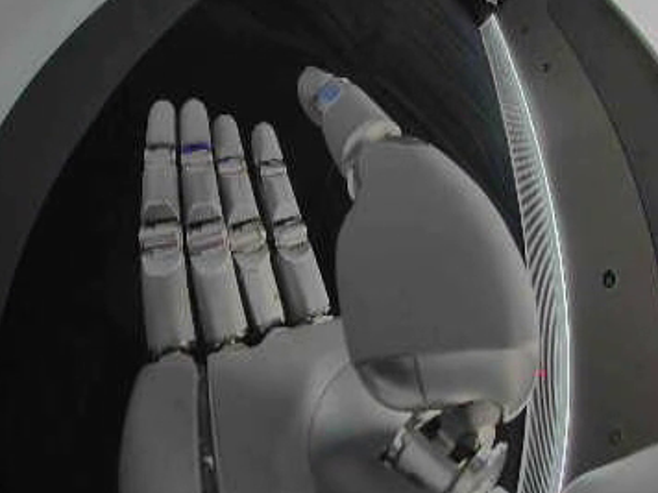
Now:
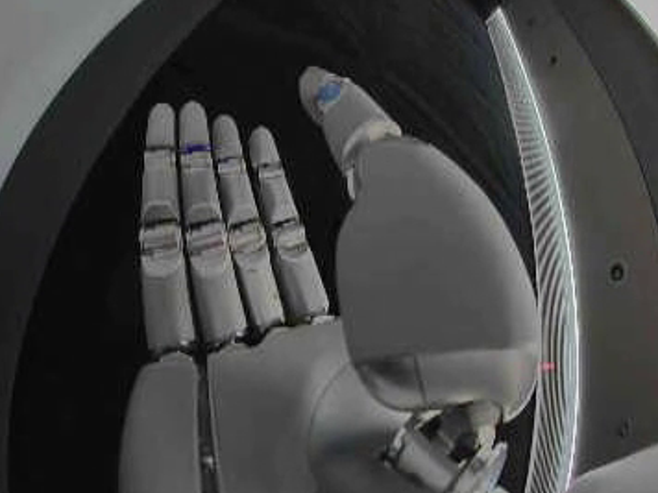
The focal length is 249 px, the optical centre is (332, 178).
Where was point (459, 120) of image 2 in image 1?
[450, 126]
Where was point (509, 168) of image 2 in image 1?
[500, 175]
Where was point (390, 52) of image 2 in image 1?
[381, 55]
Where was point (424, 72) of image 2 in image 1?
[415, 77]
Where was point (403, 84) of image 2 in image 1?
[394, 87]
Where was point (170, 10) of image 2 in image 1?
[147, 3]
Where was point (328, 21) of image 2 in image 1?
[318, 22]
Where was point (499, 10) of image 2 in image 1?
[493, 17]
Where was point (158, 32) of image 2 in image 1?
[133, 26]
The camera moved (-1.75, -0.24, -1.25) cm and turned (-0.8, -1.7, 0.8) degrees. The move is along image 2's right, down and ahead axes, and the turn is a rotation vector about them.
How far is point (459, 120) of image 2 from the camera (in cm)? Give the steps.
In image 1: (450, 126)
Lens distortion: too large to triangulate
Depth: about 112.5 cm
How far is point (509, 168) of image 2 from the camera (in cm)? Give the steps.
In image 1: (500, 175)
Lens distortion: too large to triangulate
Depth: about 127.6 cm
